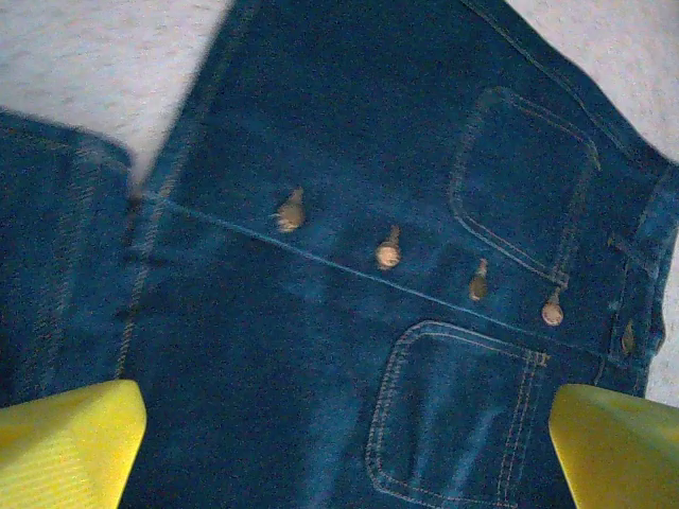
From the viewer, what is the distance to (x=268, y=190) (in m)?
0.269

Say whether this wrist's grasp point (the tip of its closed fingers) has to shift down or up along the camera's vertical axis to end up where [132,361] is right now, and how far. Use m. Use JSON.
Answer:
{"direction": "down", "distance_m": 0.029}

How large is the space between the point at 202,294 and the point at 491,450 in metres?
0.242

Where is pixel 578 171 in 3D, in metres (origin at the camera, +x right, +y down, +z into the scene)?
(0.203, -0.070, 0.347)

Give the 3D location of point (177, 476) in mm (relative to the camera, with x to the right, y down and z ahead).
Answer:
(-97, 133, 245)

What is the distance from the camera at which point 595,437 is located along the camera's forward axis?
7.7cm

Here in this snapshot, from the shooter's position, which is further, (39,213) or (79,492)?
(39,213)

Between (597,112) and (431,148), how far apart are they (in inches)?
6.96

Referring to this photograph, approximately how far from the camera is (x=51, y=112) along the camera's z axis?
246 mm

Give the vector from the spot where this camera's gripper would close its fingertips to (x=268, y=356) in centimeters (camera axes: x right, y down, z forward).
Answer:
(-4.6, 3.2, 17.2)

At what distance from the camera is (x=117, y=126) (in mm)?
256

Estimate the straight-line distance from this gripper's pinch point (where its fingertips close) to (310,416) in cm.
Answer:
19.4

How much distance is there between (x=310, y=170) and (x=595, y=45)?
0.300 m

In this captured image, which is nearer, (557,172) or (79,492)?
(79,492)

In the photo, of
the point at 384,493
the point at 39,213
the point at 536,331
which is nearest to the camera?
the point at 39,213

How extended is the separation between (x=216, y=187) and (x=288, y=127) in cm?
6.2

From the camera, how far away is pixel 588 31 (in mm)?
369

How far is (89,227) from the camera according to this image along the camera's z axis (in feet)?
0.695

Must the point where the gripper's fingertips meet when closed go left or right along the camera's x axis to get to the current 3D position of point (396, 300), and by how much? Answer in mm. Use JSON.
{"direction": "right", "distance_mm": 39}

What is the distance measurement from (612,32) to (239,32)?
0.339 meters

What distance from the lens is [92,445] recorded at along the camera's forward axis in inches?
3.03

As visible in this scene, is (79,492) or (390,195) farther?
(390,195)

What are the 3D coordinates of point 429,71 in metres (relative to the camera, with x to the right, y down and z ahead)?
(0.068, -0.139, 0.312)

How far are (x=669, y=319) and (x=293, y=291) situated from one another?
35.7cm

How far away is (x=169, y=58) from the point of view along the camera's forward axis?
10.50 inches

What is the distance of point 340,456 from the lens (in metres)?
0.277

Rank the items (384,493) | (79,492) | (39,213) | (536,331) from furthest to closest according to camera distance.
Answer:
(536,331) → (384,493) → (39,213) → (79,492)
